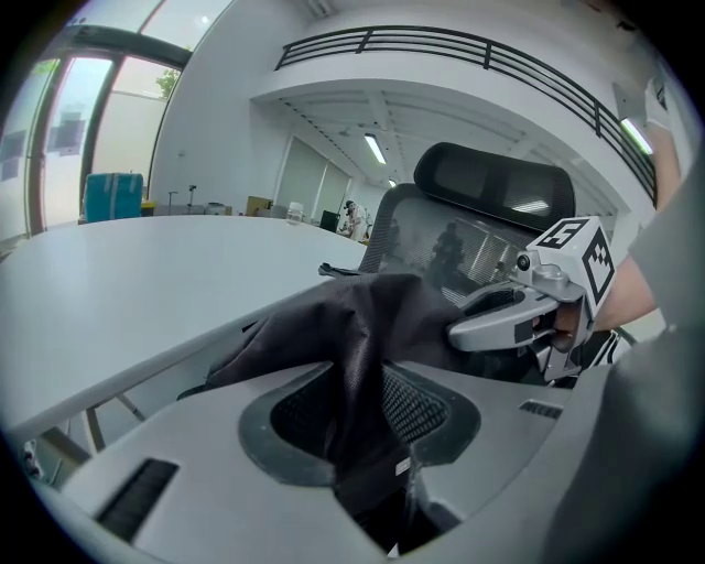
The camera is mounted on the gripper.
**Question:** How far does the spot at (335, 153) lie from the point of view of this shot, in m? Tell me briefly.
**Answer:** Roughly 3.82 m.

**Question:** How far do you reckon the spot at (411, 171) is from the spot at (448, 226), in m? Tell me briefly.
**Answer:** Estimated: 4.45 m.

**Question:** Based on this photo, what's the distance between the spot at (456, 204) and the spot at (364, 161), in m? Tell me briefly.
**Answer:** My estimate is 5.11 m.

